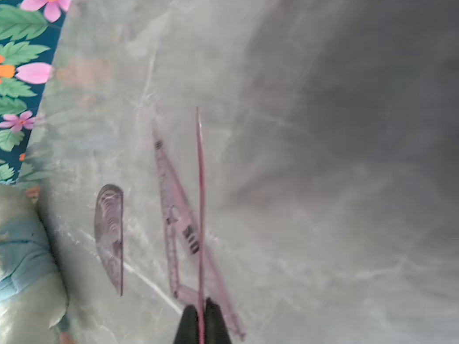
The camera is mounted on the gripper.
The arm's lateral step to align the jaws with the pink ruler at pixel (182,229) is 0.9 centimetres left.
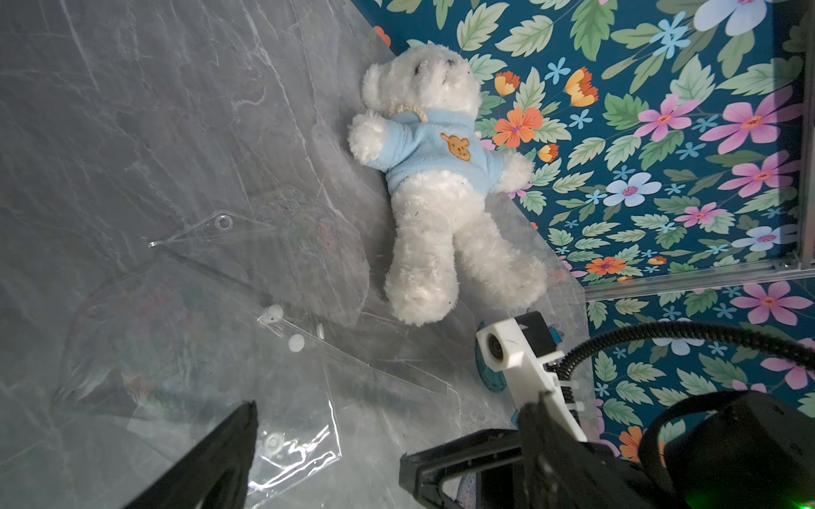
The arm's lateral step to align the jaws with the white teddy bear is 4.9 centimetres right.
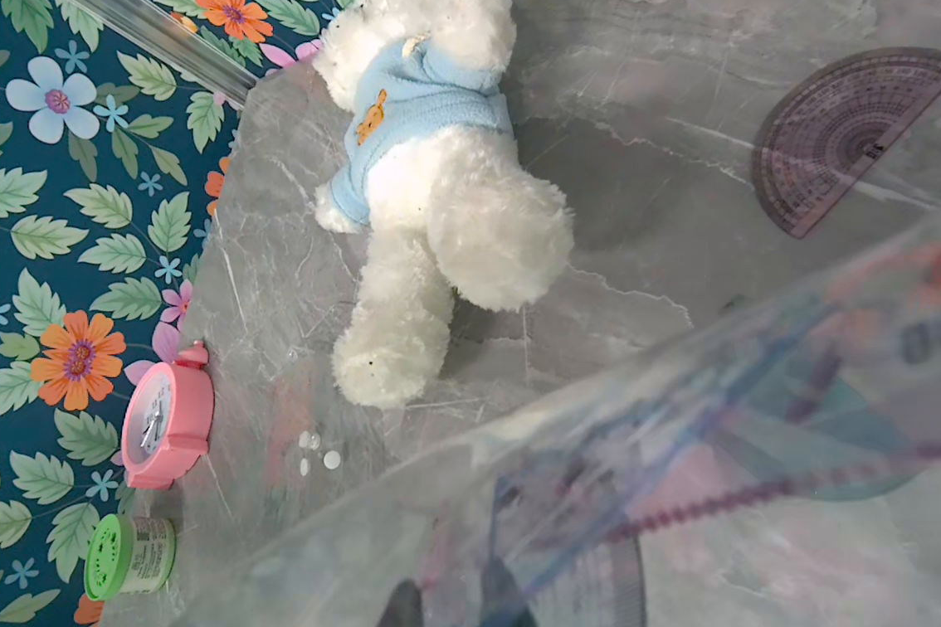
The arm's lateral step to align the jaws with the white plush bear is 1.3 centimetres right.
